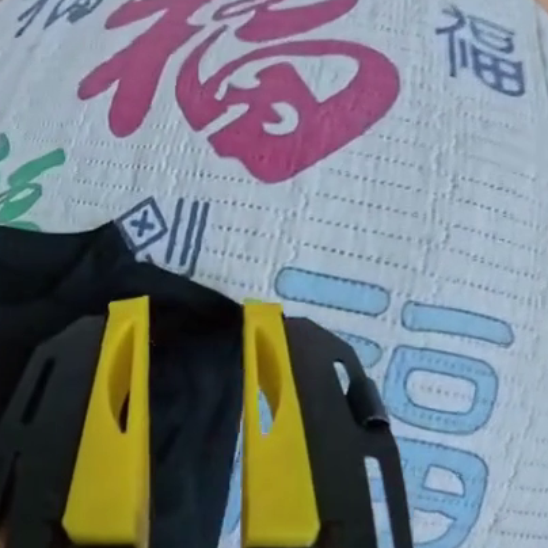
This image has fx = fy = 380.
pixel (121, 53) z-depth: 22.4 centimetres.
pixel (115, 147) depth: 20.9 centimetres.
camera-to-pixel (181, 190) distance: 19.9 centimetres.
